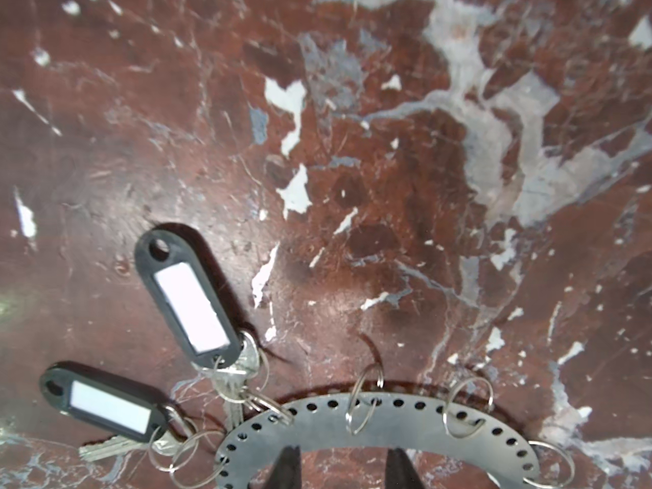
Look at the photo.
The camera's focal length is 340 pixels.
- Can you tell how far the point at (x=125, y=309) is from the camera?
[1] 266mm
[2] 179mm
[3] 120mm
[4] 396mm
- 3
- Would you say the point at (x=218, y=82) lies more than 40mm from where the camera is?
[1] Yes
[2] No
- 1
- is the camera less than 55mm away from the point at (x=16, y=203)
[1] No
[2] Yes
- 1
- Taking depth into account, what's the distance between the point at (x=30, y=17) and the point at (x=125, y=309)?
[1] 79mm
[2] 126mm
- 1
